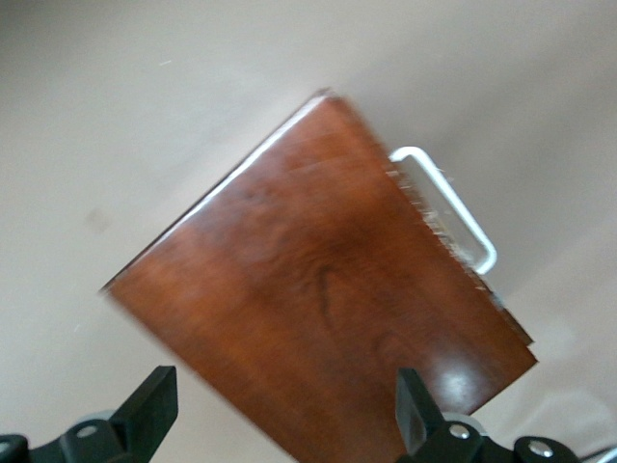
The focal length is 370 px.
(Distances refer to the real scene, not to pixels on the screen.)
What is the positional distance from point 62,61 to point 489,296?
0.564 meters

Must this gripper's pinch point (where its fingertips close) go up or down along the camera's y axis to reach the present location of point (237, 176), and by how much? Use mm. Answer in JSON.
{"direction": "up", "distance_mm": 111}

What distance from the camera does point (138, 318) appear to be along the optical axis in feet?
1.084

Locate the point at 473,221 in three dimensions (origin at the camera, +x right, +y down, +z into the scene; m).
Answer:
(0.243, -0.021, 0.557)

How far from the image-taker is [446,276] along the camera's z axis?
346mm

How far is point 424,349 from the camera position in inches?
14.29

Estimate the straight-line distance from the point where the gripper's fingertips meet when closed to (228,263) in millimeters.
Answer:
176

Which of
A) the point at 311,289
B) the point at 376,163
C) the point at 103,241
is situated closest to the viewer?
the point at 376,163

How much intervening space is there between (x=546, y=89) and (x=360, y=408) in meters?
0.492

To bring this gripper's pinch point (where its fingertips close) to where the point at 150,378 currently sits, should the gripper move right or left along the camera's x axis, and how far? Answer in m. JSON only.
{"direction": "left", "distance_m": 0.050}

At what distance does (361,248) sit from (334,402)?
6.27 inches

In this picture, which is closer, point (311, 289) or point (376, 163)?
point (376, 163)

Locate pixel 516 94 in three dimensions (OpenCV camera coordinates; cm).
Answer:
(28.5, -19.7, 51.6)

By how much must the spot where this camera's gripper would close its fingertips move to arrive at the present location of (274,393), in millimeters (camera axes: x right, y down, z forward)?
(-26, 90, 195)

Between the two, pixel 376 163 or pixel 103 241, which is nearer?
pixel 376 163

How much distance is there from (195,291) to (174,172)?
237 mm

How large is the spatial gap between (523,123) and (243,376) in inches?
19.65

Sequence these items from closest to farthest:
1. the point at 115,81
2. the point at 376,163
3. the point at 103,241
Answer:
the point at 376,163 → the point at 115,81 → the point at 103,241

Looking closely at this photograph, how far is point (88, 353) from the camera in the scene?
1.821 feet

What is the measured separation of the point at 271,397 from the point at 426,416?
277mm

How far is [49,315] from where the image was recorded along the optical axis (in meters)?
0.537

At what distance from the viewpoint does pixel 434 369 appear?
369 millimetres

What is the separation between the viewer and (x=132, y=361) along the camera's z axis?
0.564 m

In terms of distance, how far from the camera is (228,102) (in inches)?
19.26

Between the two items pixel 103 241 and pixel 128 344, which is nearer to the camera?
pixel 103 241

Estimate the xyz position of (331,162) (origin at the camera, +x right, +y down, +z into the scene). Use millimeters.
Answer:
(16, -61, 312)

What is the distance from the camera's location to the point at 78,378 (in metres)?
0.563
